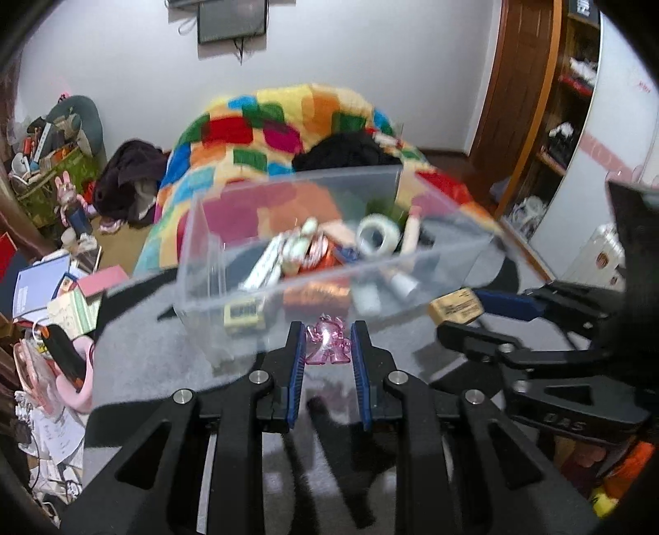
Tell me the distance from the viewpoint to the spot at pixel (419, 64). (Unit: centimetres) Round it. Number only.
137
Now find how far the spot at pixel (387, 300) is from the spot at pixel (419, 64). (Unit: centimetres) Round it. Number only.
204
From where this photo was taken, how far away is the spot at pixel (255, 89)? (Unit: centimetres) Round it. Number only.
126
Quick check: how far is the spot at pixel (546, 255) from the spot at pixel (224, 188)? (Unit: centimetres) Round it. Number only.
154
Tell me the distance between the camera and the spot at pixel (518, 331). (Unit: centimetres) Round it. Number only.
21
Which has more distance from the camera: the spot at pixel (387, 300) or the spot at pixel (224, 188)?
spot at pixel (224, 188)
